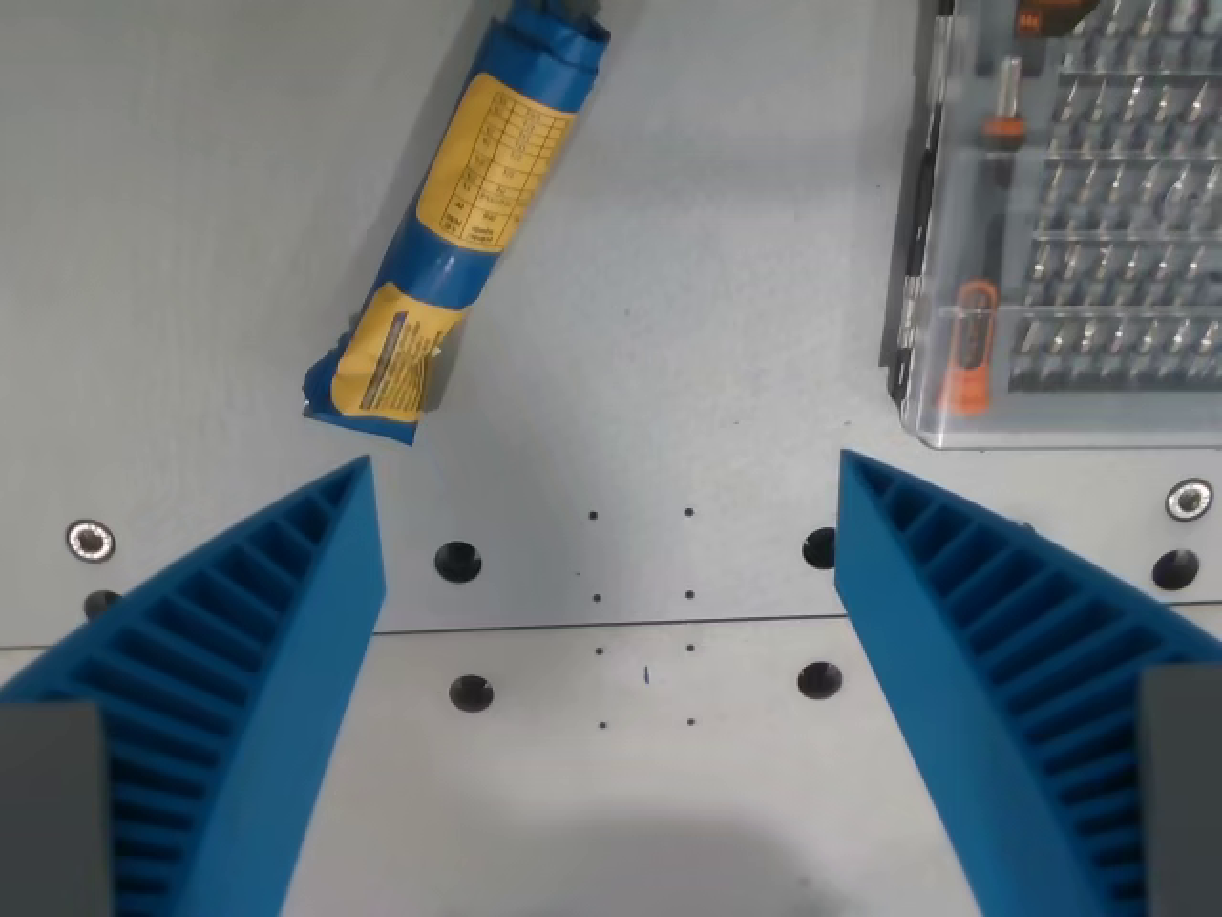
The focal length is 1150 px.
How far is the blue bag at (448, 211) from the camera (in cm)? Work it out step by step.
Actual span ≈ 3.1 cm
Edge pixels: (416, 195), (508, 242)
Span in pixels = sqrt((508 - 416)^2 + (242 - 195)^2) = 103 px
Distance = focal length * actual span / span in pixels = 1150 * 3.1 / 103 = 34.6 cm
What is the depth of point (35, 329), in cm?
39.9
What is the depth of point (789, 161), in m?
0.380
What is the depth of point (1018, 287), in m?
0.383
